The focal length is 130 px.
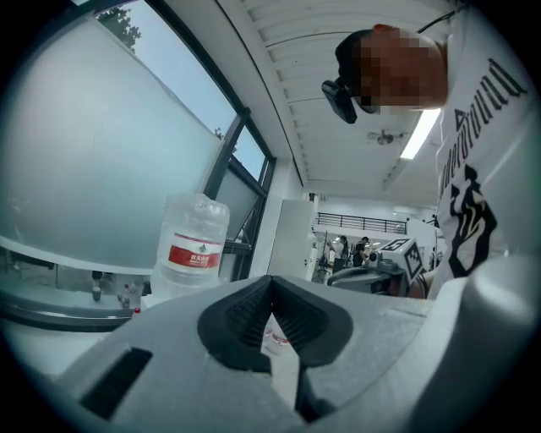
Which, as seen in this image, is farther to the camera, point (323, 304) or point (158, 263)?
point (158, 263)

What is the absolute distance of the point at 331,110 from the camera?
1.254 meters

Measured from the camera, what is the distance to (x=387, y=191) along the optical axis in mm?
2228

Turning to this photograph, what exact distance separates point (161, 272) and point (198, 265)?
142 mm

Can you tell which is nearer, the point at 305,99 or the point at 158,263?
the point at 158,263

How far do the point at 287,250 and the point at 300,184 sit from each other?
1756mm

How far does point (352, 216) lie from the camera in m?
6.703

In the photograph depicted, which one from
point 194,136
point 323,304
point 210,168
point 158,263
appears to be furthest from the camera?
point 210,168

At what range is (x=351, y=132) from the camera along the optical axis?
1.457 m

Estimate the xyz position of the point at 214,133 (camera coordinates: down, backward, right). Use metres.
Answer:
(-0.748, -1.012, -0.516)

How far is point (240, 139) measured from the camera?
1406 millimetres

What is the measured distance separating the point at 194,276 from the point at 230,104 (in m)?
1.580

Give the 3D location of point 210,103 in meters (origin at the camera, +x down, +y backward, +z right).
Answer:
(-1.006, -0.882, -0.546)

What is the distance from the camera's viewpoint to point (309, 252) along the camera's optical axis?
1.832m

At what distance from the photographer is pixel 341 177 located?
2549 mm

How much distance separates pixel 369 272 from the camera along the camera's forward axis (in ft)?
0.640

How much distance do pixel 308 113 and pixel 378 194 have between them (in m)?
2.378

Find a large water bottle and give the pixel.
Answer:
(193, 244)
